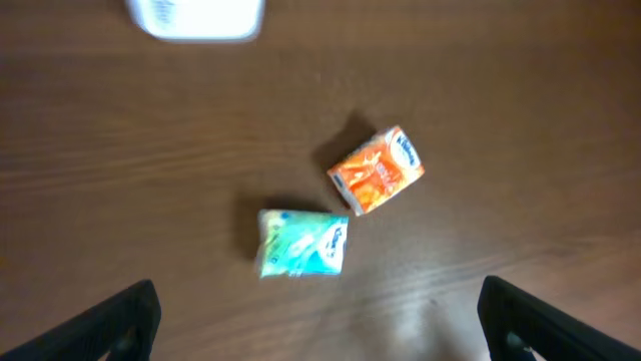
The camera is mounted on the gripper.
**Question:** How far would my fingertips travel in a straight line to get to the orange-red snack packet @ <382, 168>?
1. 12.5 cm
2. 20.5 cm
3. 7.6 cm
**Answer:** 2

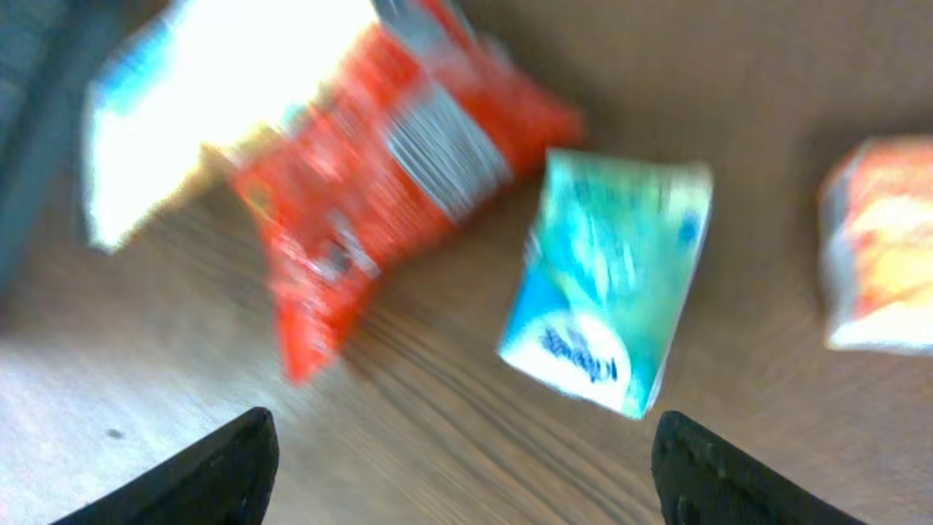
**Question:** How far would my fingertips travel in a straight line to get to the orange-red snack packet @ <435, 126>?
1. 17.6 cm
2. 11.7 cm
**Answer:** 2

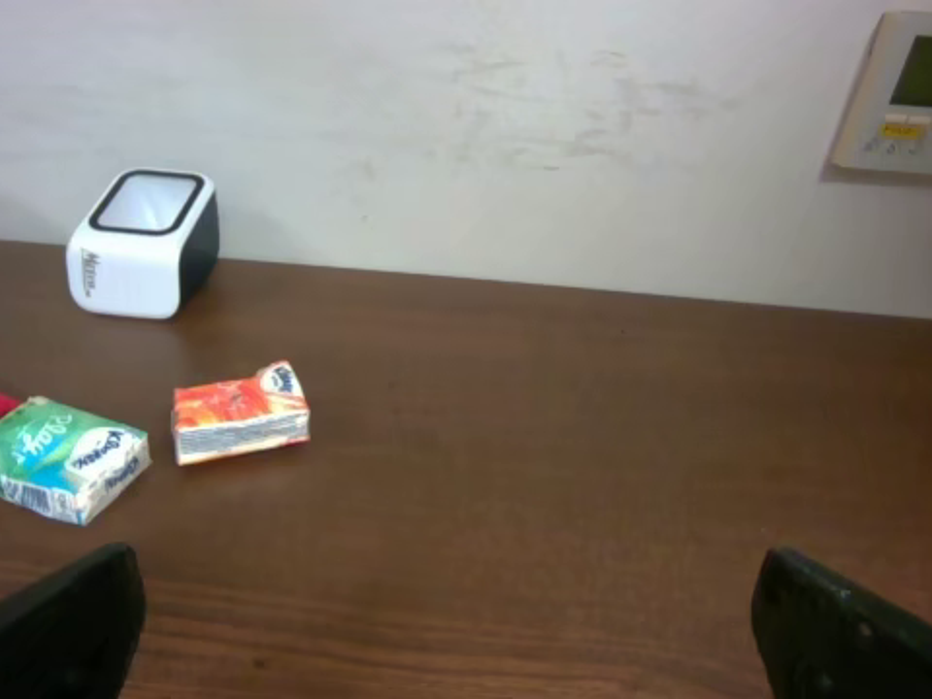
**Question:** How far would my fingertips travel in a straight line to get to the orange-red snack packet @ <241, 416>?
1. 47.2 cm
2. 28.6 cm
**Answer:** 2

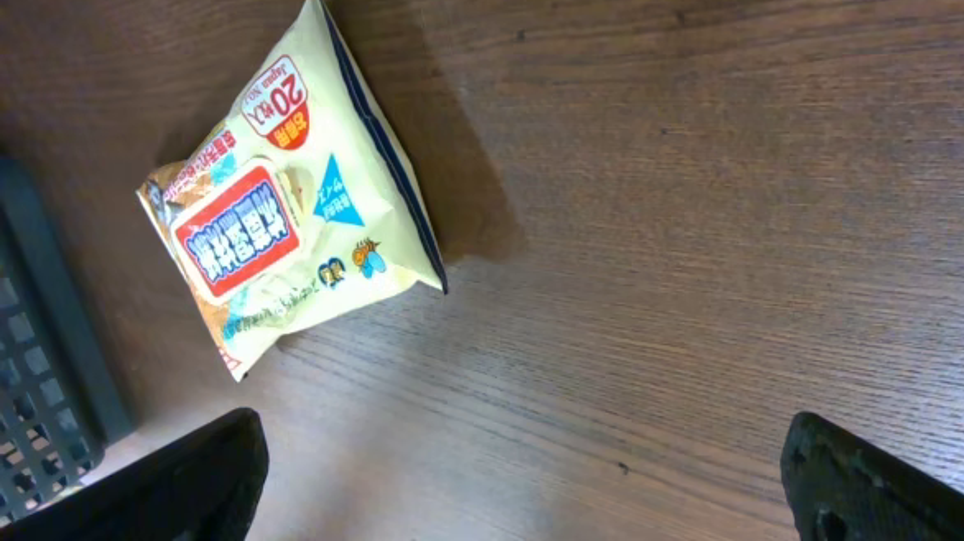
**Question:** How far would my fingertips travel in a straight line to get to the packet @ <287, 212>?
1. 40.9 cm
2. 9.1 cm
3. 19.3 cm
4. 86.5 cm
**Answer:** 3

